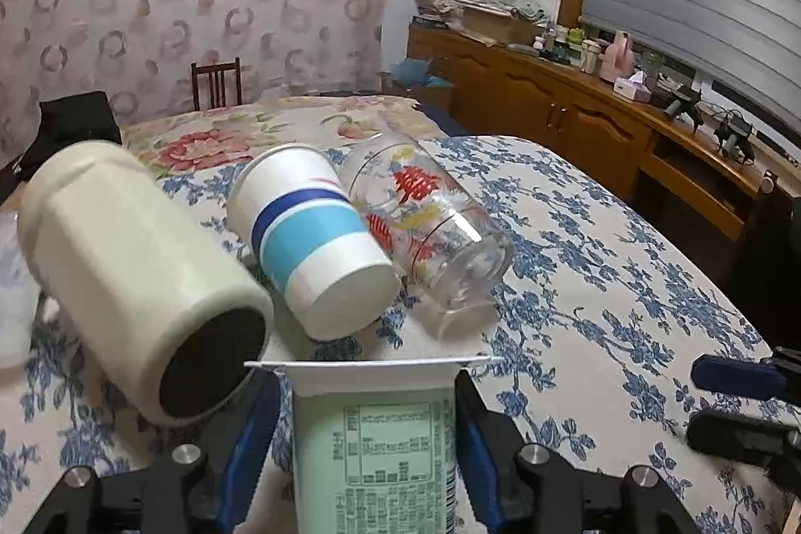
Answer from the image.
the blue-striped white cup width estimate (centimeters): 5
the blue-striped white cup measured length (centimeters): 10
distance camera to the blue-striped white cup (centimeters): 17
